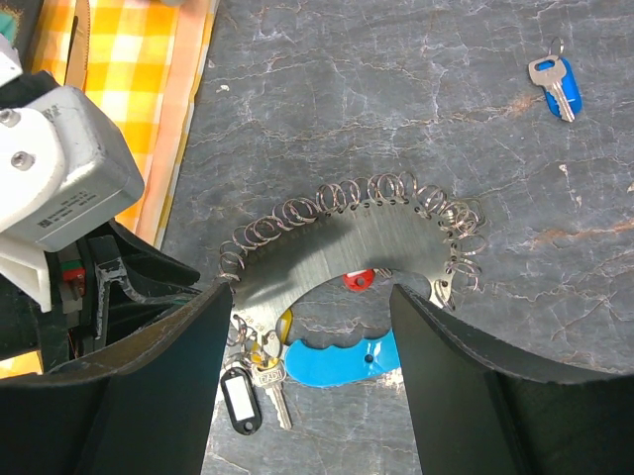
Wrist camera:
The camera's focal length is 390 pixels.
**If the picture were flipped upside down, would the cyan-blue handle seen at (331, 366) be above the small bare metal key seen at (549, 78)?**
yes

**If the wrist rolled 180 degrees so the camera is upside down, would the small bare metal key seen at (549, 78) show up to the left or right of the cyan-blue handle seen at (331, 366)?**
left

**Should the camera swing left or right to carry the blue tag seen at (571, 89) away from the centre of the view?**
left

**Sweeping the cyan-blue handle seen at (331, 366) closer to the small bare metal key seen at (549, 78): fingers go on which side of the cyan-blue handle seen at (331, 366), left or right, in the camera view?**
left

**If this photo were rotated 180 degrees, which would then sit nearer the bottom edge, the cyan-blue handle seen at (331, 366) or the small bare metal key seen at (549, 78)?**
the small bare metal key

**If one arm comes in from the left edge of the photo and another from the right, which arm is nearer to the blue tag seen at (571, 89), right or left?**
right

